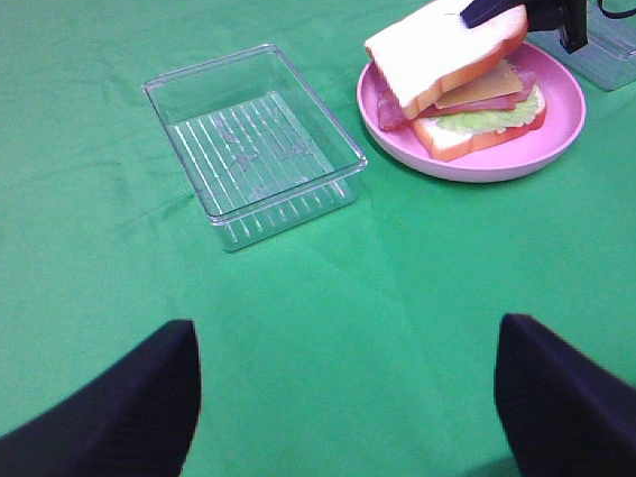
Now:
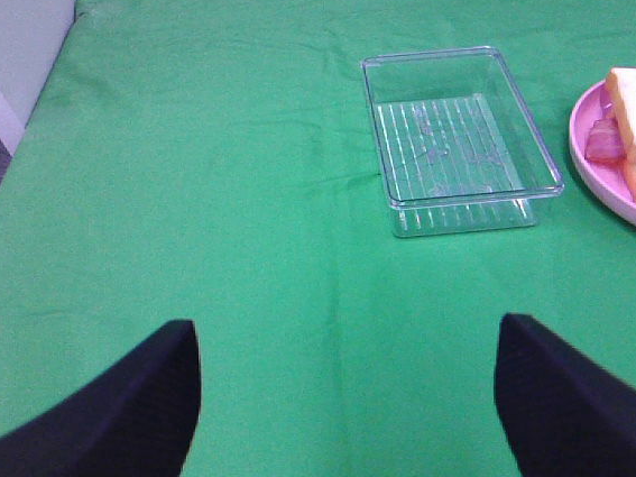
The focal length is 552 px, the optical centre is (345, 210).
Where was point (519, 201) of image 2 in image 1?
[335, 182]
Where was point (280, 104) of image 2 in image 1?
[67, 150]
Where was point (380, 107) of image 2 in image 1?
[177, 126]
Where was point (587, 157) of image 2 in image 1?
[381, 128]
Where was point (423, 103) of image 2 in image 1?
[220, 113]
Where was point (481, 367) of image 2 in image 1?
[341, 348]
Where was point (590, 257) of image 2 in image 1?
[408, 216]
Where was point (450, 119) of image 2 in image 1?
[251, 122]
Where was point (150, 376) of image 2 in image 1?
on the gripper
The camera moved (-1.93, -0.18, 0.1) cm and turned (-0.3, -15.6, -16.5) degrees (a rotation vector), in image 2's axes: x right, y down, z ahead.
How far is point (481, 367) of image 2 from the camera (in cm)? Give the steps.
In image 1: (341, 348)
Lens distortion: small
With the camera's turn undone = (341, 348) rotated by (0.3, 15.6, 16.5) degrees = (452, 363)
Shift in x = 452 - 481 = -29 px
Pixels from centre = 452 - 345 = 107 px
Depth = (focal length * move right - pixels from centre * move ahead) / shift = (552 * (-1.93) - 107 * 0.1) / (-29) = (-1065.36 - 10.7) / (-29) = -1076.06 / (-29) = 37.1 cm
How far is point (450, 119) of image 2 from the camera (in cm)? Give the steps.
In image 1: (251, 122)
Lens distortion: small
With the camera's turn undone = (251, 122) rotated by (0.3, 15.6, 16.5) degrees = (430, 118)
Shift in x = 430 - 450 = -20 px
Pixels from centre = 430 - 345 = 85 px
Depth = (focal length * move right - pixels from centre * move ahead) / shift = (552 * (-1.93) - 85 * 0.1) / (-20) = (-1065.36 - 8.5) / (-20) = -1073.86 / (-20) = 53.7 cm
